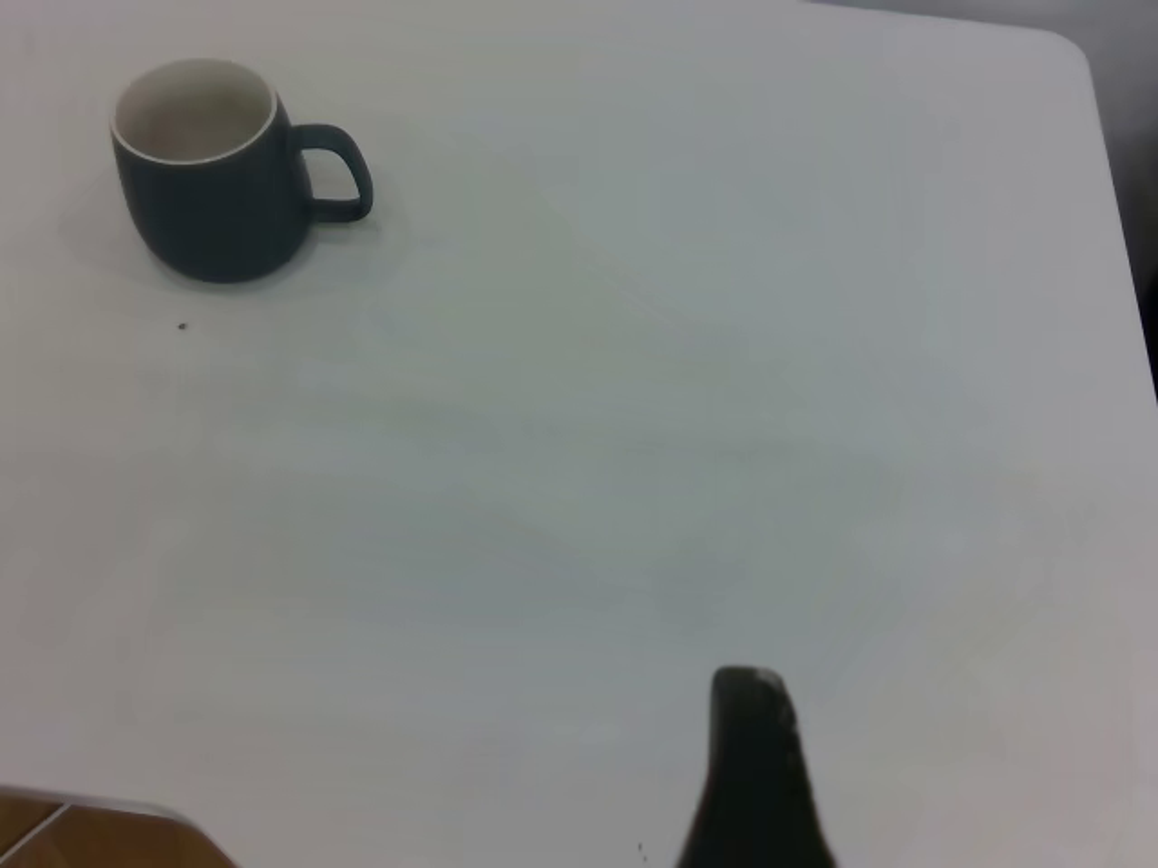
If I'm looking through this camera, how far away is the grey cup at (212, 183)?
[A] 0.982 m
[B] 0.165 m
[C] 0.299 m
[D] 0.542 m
D

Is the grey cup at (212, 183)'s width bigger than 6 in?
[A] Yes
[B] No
B

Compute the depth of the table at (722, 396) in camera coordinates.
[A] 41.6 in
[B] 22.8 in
B

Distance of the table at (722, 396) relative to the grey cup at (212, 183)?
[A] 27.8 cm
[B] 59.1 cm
A

